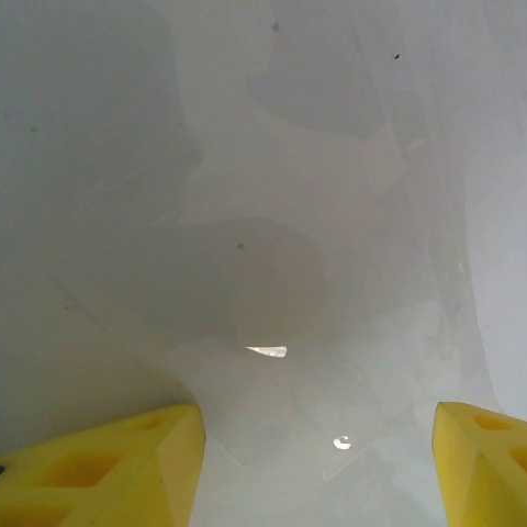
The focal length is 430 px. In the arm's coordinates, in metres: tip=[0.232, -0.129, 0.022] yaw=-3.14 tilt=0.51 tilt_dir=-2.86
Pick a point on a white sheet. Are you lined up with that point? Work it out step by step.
White sheet: pixel (284, 220)
Where the gripper would land: (292, 395)
Gap right in the picture ≈ -0.002 m
Gap up in the picture ≈ 0.043 m
Picture right, in the arm's axes = (cos(yaw), sin(yaw)) = (cos(-3.14), sin(-3.14)) = (-1.000, -0.002)
Picture up, in the arm's axes = (-sin(yaw), cos(yaw)) = (0.002, -1.000)
Move = gap right * picture right + gap up * picture up = -0.002 * (-1.000, -0.002) + 0.043 * (0.002, -1.000) = (0.002, -0.043) m
New position = tip + move = (0.232, -0.129) + (0.002, -0.043) = (0.234, -0.172) m
Distance to move = sqrt(0.002^2 + (-0.043)^2) = 0.043 m
Lined up (within 0.02 m)? 0.043 >= 0.02, so no
